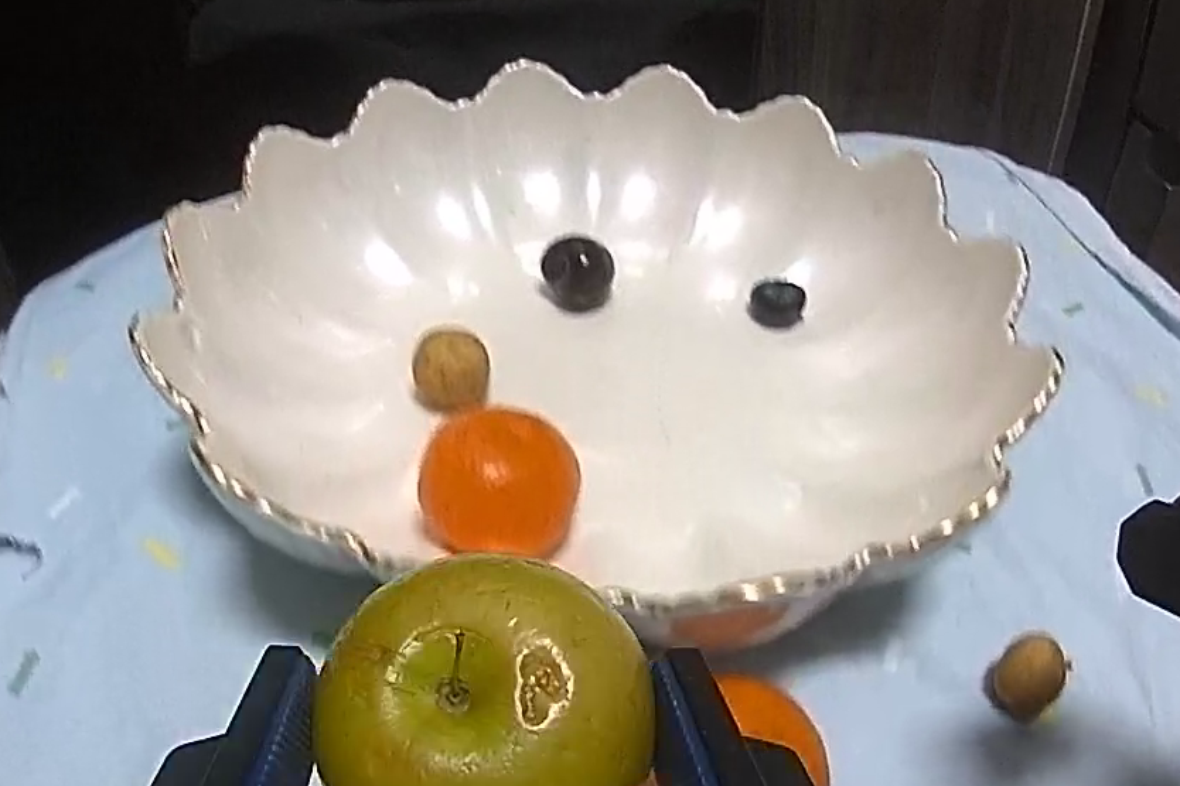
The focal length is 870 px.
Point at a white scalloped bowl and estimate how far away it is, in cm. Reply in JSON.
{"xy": [761, 470], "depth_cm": 26.3}
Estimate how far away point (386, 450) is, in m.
0.274
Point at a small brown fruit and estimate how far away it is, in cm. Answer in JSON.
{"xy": [1029, 673], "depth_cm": 19.2}
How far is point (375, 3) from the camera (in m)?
0.514
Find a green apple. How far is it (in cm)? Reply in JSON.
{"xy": [487, 718], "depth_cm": 9.8}
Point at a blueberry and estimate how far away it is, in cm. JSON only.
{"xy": [777, 304], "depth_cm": 30.9}
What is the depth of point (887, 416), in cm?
26.3
